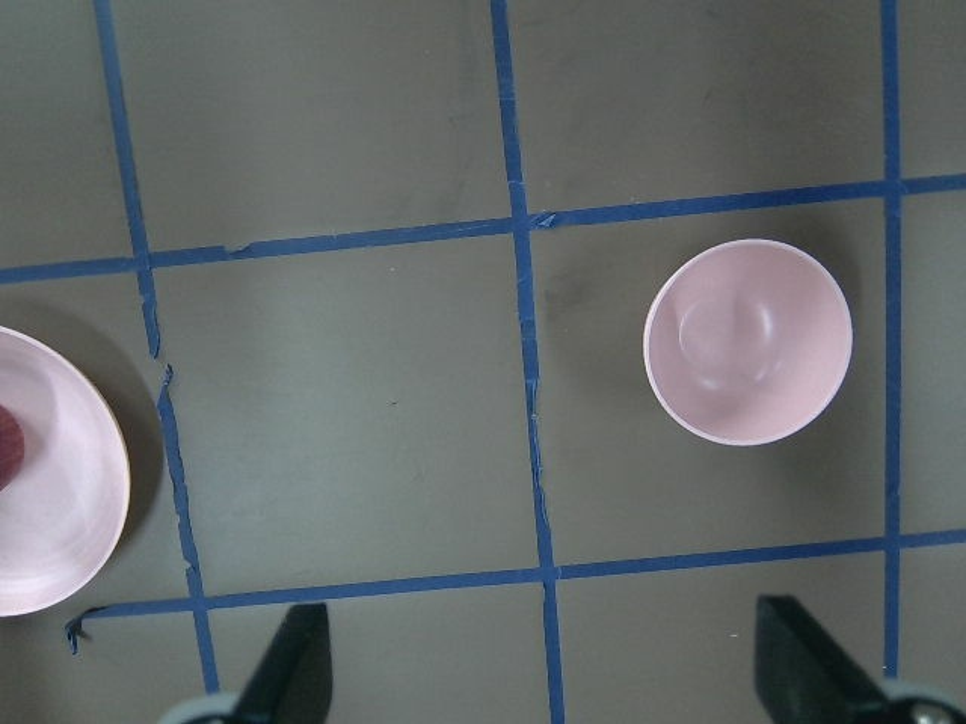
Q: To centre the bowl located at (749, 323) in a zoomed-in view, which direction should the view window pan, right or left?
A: right
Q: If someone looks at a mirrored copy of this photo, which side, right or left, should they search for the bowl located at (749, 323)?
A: left
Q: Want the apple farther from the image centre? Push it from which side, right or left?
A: right
